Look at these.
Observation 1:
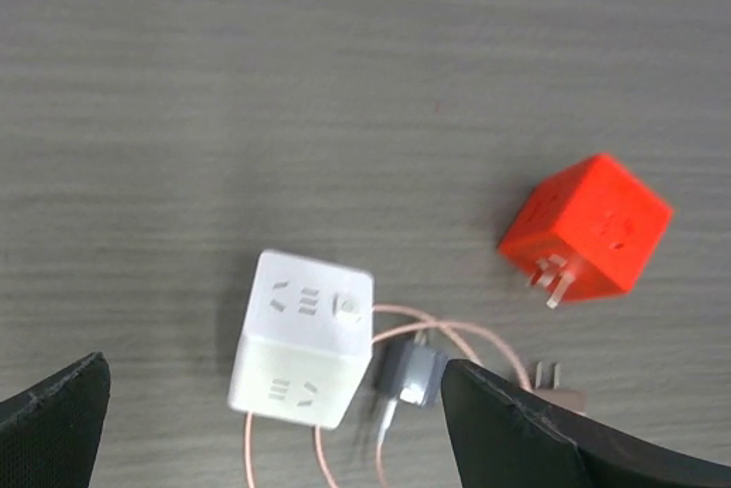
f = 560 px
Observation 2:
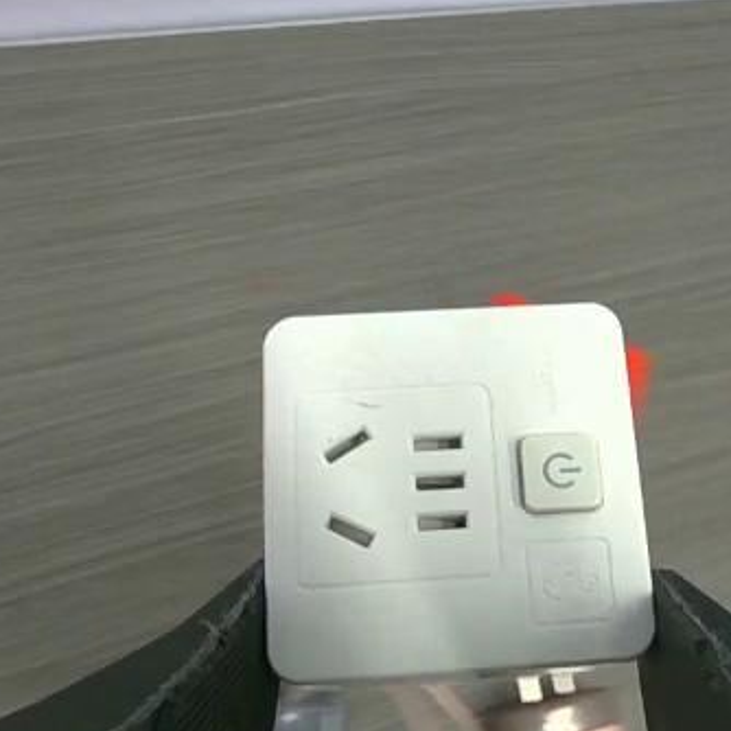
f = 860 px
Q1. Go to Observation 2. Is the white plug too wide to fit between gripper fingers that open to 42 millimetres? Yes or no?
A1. Yes.

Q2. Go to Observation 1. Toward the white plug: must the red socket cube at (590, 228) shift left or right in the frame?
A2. left

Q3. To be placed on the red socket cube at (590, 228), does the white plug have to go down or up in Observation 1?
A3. up

